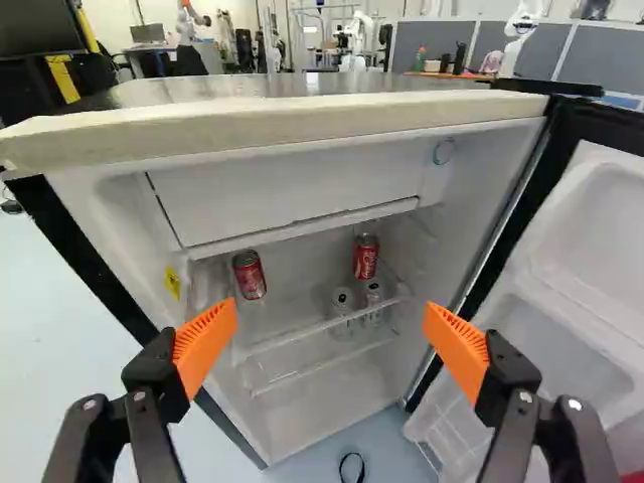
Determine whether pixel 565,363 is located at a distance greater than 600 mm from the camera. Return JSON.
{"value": false}
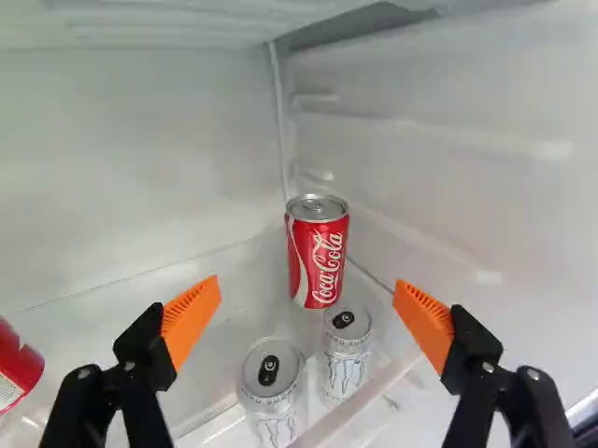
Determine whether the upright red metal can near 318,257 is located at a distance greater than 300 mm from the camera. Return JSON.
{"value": false}
